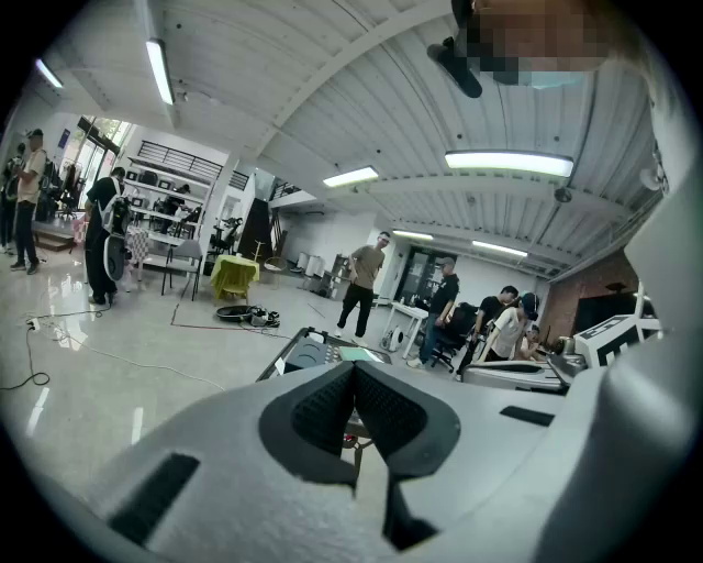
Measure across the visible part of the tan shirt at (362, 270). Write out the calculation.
Physical span ~ 60.0 cm
Opposite edges: (358, 285), (371, 247)
Span in pixels = sqrt((371 - 358)**2 + (285 - 247)**2) = 40 px
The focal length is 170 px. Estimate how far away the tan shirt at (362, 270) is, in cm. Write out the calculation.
Depth = focal length * physical span / span in pixels = 170 * 60.0 / 40 = 255.0 cm
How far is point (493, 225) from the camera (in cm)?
280.6
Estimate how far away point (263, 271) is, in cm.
389.2
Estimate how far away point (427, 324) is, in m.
2.367
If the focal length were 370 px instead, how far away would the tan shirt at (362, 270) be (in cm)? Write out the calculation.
Depth = focal length * physical span / span in pixels = 370 * 60.0 / 40 = 555.0 cm
